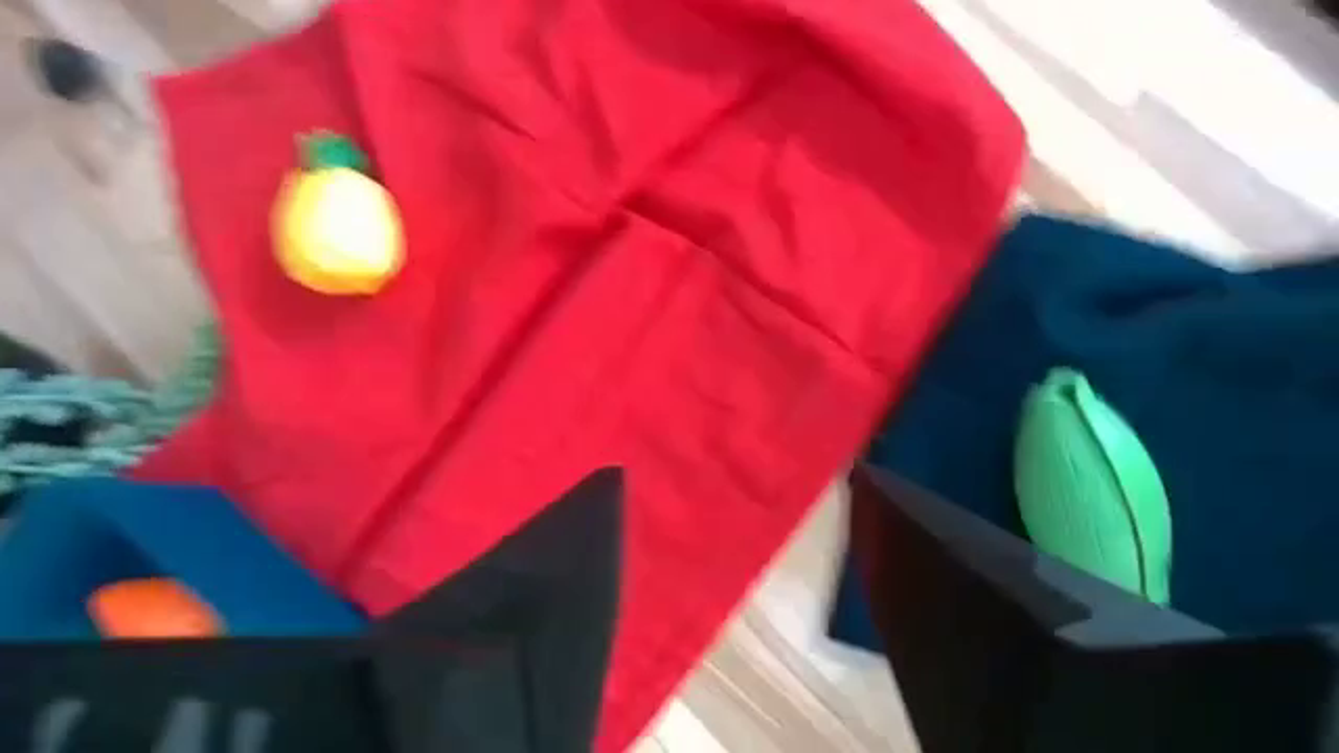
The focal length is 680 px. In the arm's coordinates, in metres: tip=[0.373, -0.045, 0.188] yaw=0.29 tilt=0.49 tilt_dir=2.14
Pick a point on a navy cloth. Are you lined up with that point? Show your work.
Navy cloth: at (1235, 398)
Going straight down, the gripper lands at: (769, 465)
Offset right in the picture ~ 0.183 m
Offset up in the picture ~ 0.028 m
Picture right, in the arm's axes = (cos(yaw), sin(yaw)) = (cos(0.29), sin(0.29)) = (0.958, 0.286)
Picture up, in the arm's axes = (-sin(yaw), cos(yaw)) = (-0.286, 0.958)
Move = offset right * picture right + offset up * picture up = 0.183 * (0.958, 0.286) + 0.028 * (-0.286, 0.958) = (0.167, 0.079) m
New position = tip + move = (0.373, -0.045) + (0.167, 0.079) = (0.540, 0.034) m
Length of the move = sqrt(0.167**2 + 0.079**2) = 0.185 m
Lined up (within 0.02 m)? 0.185 >= 0.02, so no
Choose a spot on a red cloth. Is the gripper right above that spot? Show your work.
Red cloth: at (628, 272)
Going straight down, the gripper lands at: (769, 465)
Offset right in the picture ~ -0.062 m
Offset up in the picture ~ 0.086 m
Picture right, in the arm's axes = (cos(yaw), sin(yaw)) = (cos(0.29), sin(0.29)) = (0.958, 0.286)
Picture up, in the arm's axes = (-sin(yaw), cos(yaw)) = (-0.286, 0.958)
Move = offset right * picture right + offset up * picture up = -0.062 * (0.958, 0.286) + 0.086 * (-0.286, 0.958) = (-0.084, 0.065) m
New position = tip + move = (0.373, -0.045) + (-0.084, 0.065) = (0.289, 0.020) m
Length of the move = sqrt((-0.084)**2 + 0.065**2) = 0.106 m
Lined up (within 0.02 m)? 0.106 >= 0.02, so no
